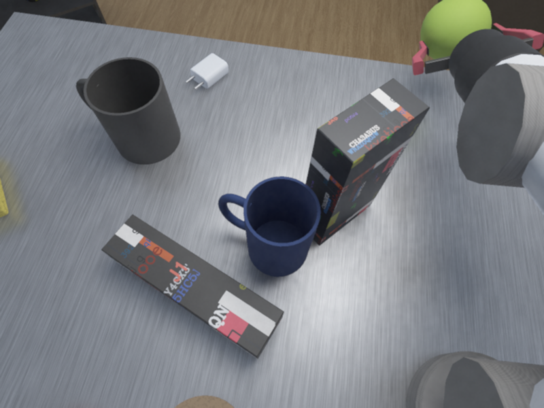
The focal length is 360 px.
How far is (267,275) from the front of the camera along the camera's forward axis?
425mm

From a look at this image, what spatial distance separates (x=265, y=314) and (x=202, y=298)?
67 millimetres

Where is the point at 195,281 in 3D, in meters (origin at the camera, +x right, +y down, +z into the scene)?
(-0.081, 0.082, 0.379)

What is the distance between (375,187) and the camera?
0.398 m

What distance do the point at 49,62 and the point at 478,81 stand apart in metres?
0.601

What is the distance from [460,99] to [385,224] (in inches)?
9.93

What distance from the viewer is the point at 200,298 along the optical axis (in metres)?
0.372

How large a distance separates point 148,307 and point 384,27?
1.777 meters

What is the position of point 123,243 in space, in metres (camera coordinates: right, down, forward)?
(-0.163, 0.044, 0.396)

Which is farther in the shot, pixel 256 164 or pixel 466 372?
pixel 256 164

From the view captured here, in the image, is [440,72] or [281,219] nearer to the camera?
[281,219]

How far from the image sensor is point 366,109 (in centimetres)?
29.5

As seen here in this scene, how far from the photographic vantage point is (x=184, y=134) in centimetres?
51.2

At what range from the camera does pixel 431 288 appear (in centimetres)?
42.2

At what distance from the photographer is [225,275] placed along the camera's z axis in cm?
38.3

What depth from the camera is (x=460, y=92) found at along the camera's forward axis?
1.221 feet

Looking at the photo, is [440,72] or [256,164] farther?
[440,72]
